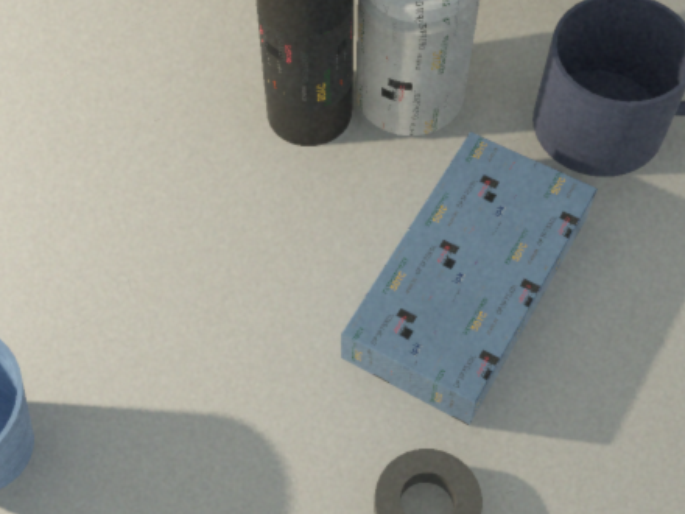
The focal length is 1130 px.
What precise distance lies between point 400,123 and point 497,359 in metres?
0.189

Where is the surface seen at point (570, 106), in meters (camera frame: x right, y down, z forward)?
(0.143, -0.094, 0.728)

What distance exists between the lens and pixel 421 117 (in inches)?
30.14

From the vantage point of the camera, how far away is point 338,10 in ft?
2.223

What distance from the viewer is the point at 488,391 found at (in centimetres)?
69.5

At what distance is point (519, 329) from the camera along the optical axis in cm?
68.7

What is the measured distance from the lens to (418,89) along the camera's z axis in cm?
73.9

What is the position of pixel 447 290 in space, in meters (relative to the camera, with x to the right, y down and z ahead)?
(0.063, 0.020, 0.689)

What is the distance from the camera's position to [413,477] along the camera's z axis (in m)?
0.655

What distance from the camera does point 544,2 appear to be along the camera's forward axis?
84.7 cm

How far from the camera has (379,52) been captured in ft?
2.360

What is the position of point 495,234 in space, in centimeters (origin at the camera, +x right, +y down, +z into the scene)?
(9.4, -1.4, 70.8)

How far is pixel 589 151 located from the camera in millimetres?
752
